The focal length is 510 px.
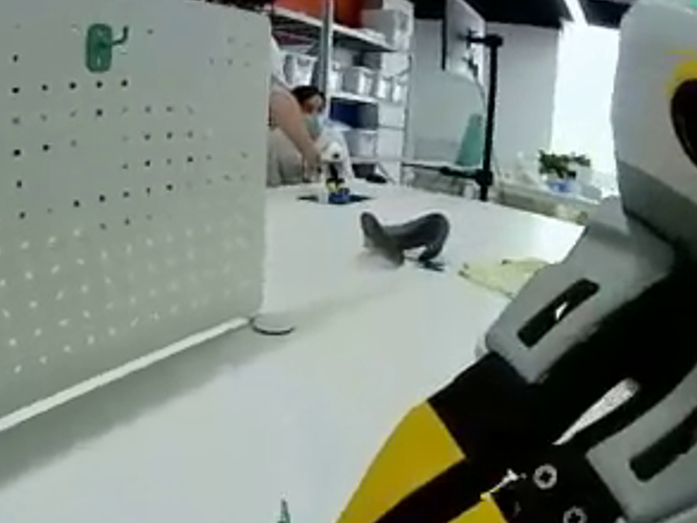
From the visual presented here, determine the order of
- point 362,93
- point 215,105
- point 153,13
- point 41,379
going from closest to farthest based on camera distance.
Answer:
point 41,379
point 153,13
point 215,105
point 362,93

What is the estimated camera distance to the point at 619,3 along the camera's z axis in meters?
4.108

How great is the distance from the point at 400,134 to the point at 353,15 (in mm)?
1316

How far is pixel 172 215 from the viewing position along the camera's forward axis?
0.477 meters

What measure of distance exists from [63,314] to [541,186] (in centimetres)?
343.1

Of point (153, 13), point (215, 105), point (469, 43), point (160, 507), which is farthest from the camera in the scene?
point (469, 43)

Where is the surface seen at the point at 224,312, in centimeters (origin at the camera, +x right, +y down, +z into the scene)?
(-14.4, 5.8, 57.1)

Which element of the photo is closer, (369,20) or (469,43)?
(469,43)

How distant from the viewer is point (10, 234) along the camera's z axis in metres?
0.333

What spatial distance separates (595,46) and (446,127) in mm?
2072

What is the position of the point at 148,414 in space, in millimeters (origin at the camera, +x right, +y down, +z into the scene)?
(-172, 129, 394)

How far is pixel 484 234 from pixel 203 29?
99.9cm

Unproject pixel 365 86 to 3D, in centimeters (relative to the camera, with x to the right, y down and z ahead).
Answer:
(17.5, -154.0, 423.0)

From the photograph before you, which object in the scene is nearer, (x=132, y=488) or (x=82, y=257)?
(x=132, y=488)

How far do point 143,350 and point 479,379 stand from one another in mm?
431

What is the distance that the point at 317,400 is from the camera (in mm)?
446

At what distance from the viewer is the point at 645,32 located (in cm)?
8.6

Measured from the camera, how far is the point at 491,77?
2.057m

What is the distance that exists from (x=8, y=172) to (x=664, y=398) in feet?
1.360

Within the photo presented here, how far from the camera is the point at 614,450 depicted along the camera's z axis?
92mm

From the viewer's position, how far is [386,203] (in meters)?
1.609

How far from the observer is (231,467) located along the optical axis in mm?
341
